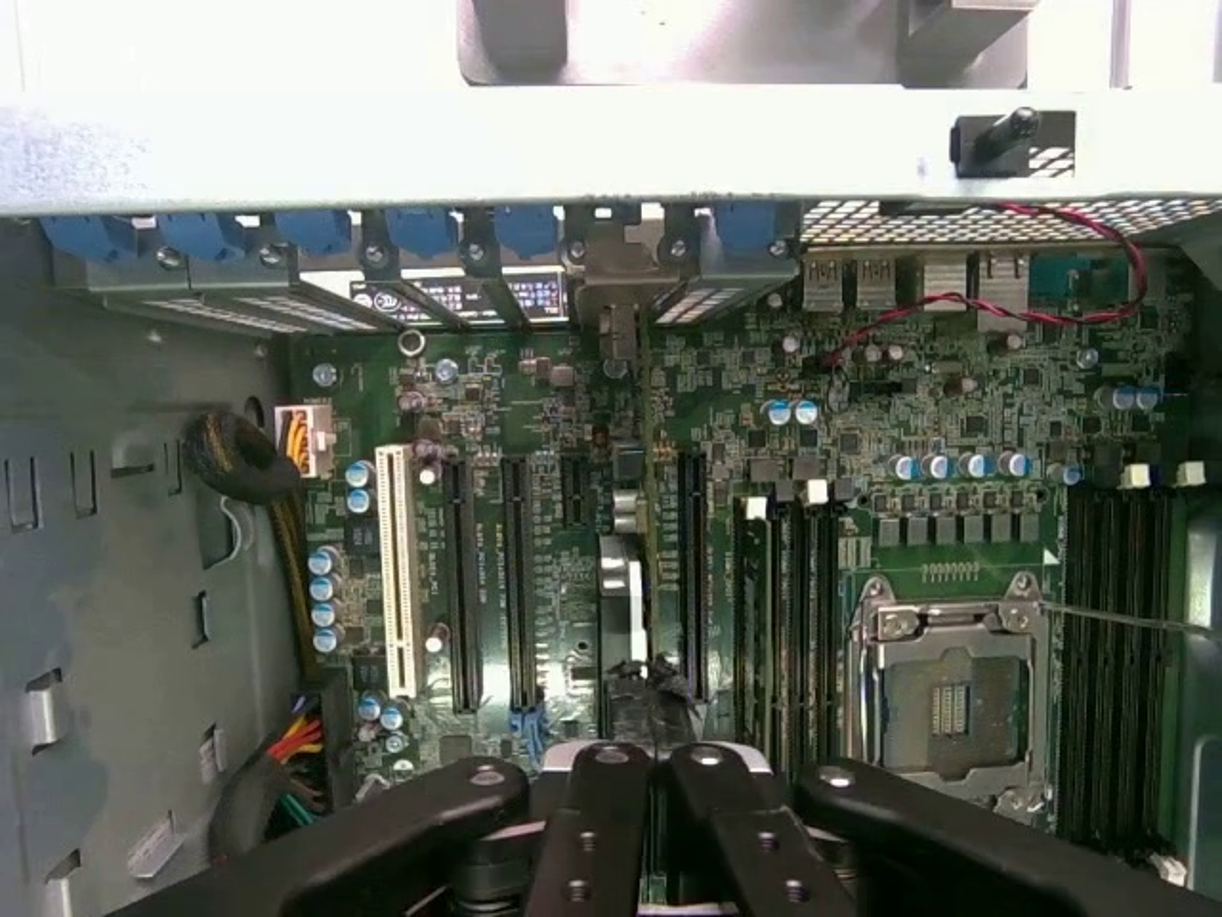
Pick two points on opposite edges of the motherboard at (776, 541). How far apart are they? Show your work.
Actual span ≈ 31.2 cm
Edge pixels: (308, 532), (1169, 549)
Span in the image = √((1169 − 308)² + (549 − 532)²) = 861 px
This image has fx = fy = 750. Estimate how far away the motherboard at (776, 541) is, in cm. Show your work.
Distance = focal length × actual span / span in the image = 750 × 31.2 / 861 = 27.2 cm
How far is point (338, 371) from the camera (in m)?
0.258
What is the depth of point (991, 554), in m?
0.273
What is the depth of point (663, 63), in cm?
26.7
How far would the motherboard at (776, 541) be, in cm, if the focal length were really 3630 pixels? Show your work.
Distance = focal length × actual span / span in the image = 3630 × 31.2 / 861 = 131.5 cm
